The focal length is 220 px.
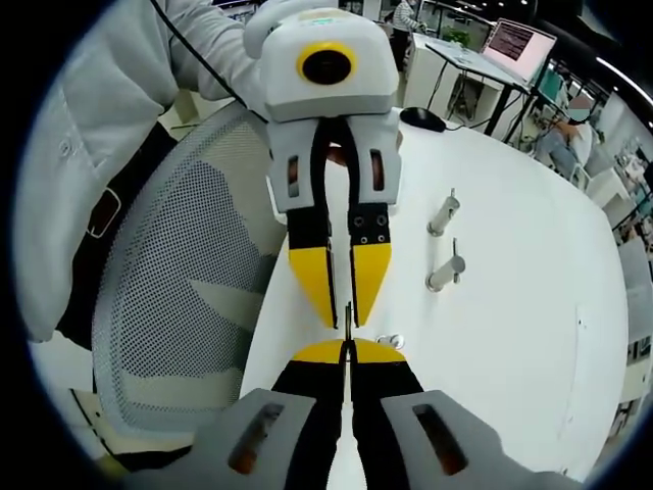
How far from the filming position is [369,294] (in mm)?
112

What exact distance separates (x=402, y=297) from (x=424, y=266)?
5.2cm

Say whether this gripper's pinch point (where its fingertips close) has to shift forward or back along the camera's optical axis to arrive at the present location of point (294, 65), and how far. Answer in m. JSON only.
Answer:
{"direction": "back", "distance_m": 0.053}

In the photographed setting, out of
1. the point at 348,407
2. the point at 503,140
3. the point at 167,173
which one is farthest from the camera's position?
the point at 503,140

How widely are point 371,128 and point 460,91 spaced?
2422mm

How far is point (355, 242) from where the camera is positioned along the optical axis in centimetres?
11.3

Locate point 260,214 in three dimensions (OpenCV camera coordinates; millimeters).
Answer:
(-110, -43, 282)

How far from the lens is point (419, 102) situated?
5.075 feet

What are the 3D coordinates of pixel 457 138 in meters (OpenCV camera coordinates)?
(0.274, -0.251, 0.404)

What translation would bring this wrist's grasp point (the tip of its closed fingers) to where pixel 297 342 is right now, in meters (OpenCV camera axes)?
(-0.052, 0.046, 0.094)

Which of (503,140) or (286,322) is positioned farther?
(503,140)

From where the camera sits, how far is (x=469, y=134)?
42.2 cm

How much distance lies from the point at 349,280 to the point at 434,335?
12.4 cm

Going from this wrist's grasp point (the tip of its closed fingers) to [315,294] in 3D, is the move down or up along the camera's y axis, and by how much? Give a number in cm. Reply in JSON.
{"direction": "up", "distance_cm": 3.5}

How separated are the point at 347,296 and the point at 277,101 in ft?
0.685

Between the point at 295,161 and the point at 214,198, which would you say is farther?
the point at 214,198

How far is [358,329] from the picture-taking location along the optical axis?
22.8 centimetres

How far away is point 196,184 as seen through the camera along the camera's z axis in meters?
0.191

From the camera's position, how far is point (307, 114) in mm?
111

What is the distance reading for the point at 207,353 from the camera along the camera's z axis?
19.5 centimetres

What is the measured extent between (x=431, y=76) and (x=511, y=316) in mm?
1887

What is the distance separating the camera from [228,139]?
0.690 feet

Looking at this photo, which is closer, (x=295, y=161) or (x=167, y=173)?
(x=295, y=161)

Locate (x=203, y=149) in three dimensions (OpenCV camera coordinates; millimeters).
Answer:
(-153, -107, 187)

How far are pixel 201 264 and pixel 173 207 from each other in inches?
2.82

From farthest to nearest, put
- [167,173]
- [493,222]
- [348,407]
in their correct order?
[493,222]
[348,407]
[167,173]

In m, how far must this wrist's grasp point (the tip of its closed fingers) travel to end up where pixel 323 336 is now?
0.108
